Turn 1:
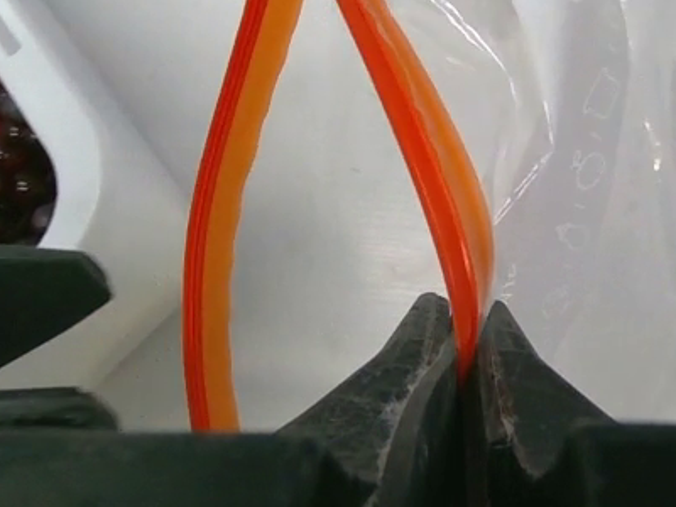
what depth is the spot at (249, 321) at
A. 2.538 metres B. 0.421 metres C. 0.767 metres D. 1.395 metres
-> B.
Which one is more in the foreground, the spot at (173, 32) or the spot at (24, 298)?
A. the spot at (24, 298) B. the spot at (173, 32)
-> A.
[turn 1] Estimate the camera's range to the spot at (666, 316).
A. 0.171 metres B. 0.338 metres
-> B.
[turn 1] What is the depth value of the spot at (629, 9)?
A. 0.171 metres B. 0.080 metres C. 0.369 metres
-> C.
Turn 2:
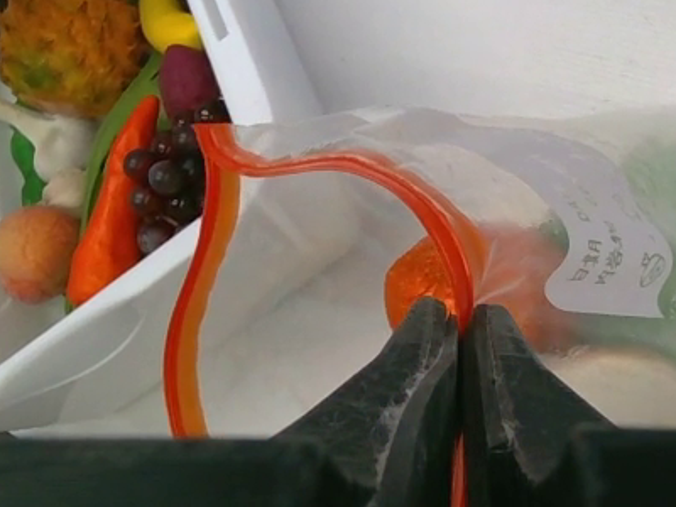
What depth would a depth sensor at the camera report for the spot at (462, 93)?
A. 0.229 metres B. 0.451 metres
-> B.
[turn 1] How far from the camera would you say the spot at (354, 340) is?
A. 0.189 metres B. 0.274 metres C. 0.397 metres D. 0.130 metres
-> C.
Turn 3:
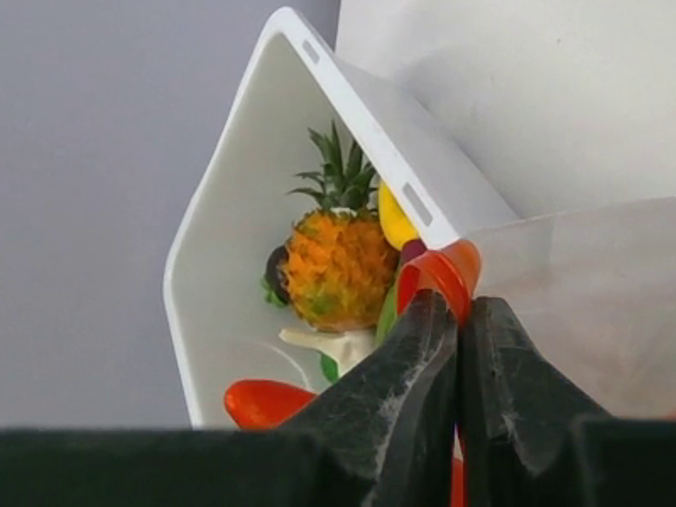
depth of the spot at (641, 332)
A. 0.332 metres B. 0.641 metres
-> A.
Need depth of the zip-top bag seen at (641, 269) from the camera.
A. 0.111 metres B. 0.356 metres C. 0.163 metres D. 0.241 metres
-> B.
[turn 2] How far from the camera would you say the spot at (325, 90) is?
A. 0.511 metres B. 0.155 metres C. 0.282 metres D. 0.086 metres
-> A.
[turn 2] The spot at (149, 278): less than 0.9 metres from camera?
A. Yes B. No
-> A.
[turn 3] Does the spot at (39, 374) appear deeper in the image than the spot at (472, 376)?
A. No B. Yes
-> B.
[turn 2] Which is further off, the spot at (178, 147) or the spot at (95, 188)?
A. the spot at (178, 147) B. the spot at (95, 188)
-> B.
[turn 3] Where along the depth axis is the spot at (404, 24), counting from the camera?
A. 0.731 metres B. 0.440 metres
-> A.
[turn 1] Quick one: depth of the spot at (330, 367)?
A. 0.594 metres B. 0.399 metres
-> B.
